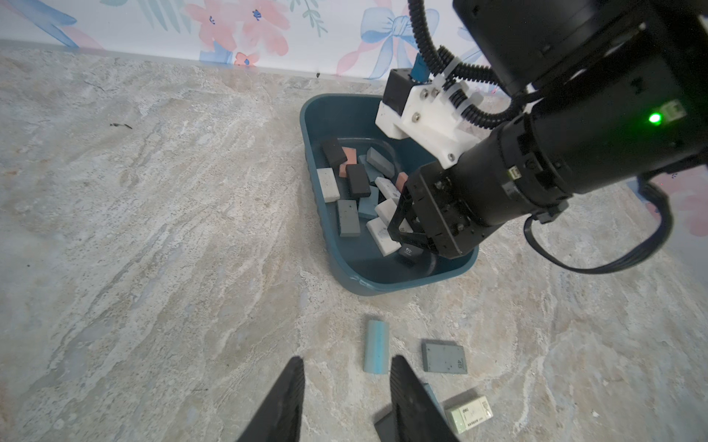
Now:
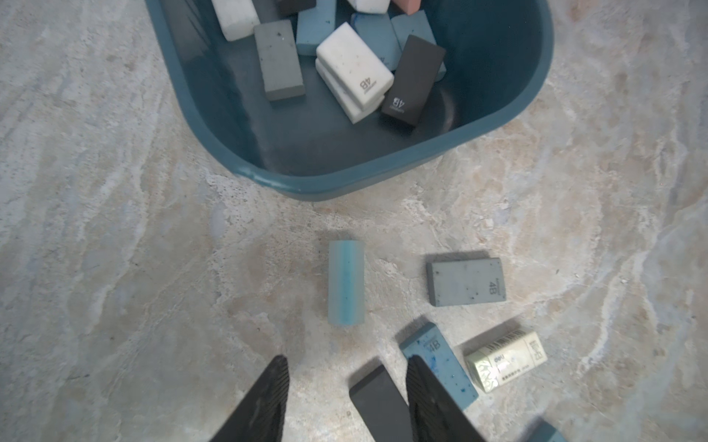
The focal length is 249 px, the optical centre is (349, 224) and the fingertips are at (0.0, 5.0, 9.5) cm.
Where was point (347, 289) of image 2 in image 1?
[379, 351]
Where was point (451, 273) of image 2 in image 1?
[436, 351]
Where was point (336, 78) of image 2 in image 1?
[378, 232]
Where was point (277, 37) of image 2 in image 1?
[349, 207]
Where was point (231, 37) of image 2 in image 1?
[326, 201]
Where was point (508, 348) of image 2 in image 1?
[470, 404]
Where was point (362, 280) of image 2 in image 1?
[387, 346]
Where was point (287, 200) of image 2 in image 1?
[344, 292]
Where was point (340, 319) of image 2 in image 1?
[373, 370]
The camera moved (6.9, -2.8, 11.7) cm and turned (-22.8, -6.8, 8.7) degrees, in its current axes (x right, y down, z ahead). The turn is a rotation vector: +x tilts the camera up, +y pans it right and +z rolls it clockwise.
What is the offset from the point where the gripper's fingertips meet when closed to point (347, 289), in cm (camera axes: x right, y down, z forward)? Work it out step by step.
In image 1: (379, 351)
Lens distortion: small
Without the rotation = (379, 351) rotated by (22.8, 6.8, -8.7) degrees = (415, 237)
Parallax in x = 415 - 347 = 68 px
Pixels from centre = 415 - 349 = 66 px
Depth = (focal length * move right - pixels from centre * move ahead) / parallax = (249 * 6.9 - 66 * 11.7) / 68 = (1718.1 - 772.2) / 68 = 945.9 / 68 = 13.9 cm
Right of the camera: about -0.1 cm
Down from the camera: about 3.4 cm
Offset = (right, down, depth) - fingertips = (-0.1, 3.4, 13.9) - (0.0, 5.0, 9.5) = (-0.1, -1.6, 4.4) cm
Between the fingers? no
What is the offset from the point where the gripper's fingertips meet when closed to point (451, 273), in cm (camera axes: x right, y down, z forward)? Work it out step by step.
In image 1: (436, 351)
Lens distortion: small, but non-square pixels can throw off triangulation
Estimated depth: about 14.9 cm
Right of the camera = (x - centre x) * depth / focal length = (451 - 349) * 14.9 / 249 = 6.1 cm
Down from the camera = (y - centre y) * depth / focal length = (273 - 224) * 14.9 / 249 = 2.9 cm
Offset = (right, down, depth) - fingertips = (6.1, 2.9, 14.9) - (0.0, 5.0, 9.5) = (6.1, -2.1, 5.4) cm
Between the fingers? no
